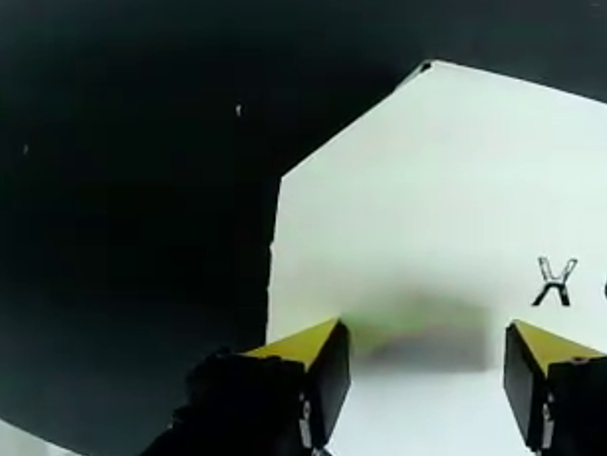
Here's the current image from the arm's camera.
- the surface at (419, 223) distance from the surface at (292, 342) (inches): 2
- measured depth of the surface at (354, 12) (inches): 5
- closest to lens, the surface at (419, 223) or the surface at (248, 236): surface at (419, 223)
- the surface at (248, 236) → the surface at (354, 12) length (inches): 4
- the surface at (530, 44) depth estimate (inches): 5
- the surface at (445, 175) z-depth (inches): 4
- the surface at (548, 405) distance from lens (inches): 3
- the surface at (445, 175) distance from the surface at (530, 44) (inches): 3
